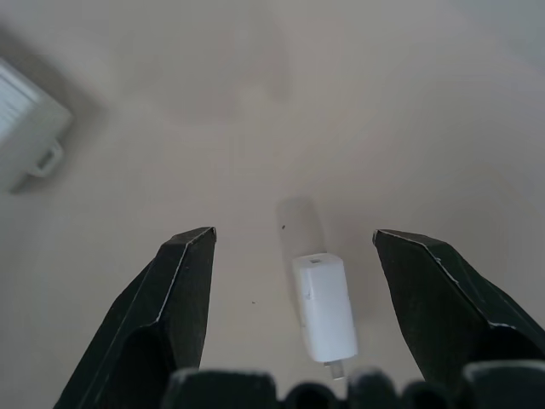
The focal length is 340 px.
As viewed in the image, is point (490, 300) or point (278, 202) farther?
point (278, 202)

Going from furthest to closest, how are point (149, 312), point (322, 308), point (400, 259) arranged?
point (322, 308) → point (400, 259) → point (149, 312)

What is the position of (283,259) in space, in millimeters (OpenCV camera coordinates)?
(9, 32, 193)

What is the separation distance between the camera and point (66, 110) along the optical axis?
0.615ft

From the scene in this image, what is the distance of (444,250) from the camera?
74 mm

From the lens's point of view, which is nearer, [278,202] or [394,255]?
[394,255]

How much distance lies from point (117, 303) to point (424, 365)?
68 mm

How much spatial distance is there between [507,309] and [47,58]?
0.234m

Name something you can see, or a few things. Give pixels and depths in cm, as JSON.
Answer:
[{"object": "white charger", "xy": [324, 308], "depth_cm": 17.2}]

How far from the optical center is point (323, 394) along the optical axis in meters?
0.054

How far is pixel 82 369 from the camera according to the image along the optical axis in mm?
57

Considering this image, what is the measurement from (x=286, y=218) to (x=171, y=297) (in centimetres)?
13.7

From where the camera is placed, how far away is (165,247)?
0.075m

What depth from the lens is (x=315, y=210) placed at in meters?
0.200

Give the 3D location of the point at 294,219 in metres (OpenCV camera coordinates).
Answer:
(0.015, 0.009, 0.198)

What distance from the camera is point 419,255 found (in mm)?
77

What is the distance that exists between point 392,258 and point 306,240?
0.105 metres

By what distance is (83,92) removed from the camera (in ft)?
0.624
